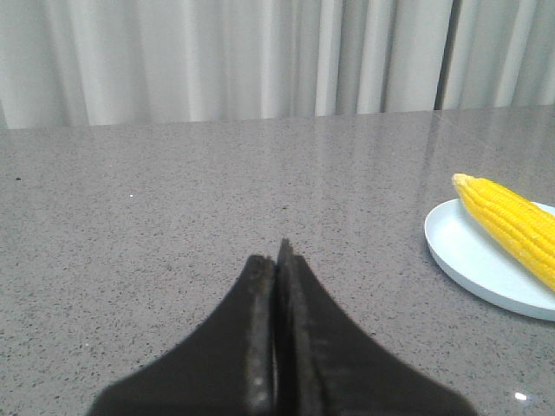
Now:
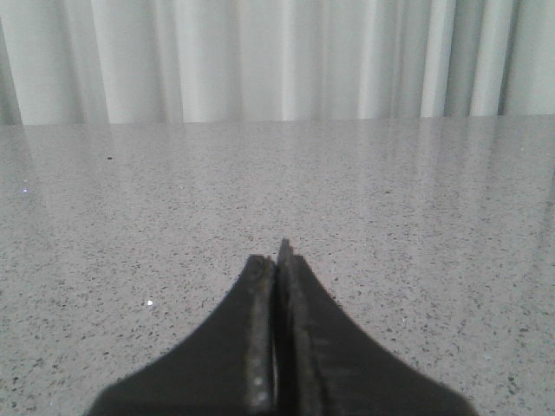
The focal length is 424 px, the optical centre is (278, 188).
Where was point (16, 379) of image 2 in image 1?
out of view
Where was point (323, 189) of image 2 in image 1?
[230, 207]
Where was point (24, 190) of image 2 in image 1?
out of view
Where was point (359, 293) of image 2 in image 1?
hidden
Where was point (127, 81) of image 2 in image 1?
[24, 86]
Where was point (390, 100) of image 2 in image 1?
[289, 99]
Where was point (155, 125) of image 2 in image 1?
[59, 129]
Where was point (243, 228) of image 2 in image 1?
[161, 257]
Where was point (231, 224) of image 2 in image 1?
[150, 254]
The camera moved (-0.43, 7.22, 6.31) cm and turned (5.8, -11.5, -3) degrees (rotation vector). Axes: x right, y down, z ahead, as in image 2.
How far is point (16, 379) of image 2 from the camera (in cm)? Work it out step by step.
In image 1: out of view, so can't triangulate
Depth by eye ≈ 21.2 cm
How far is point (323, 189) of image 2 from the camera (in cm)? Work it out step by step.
In image 1: (230, 207)
Lens distortion: small
Corrected for the turn = (230, 207) rotated by (-5.8, 11.5, 3) degrees = (313, 250)
Shift in y = 250 − 189 = 61 px
Pixels from centre = 250 − 188 = 62 px
Depth = (focal length × move down − pixels from centre × move ahead) ÷ shift = (424 × 7.22 − 62 × 6.31) ÷ 61 = (3061.28 − 391.22) ÷ 61 = 2670.06 ÷ 61 = 43.8 cm
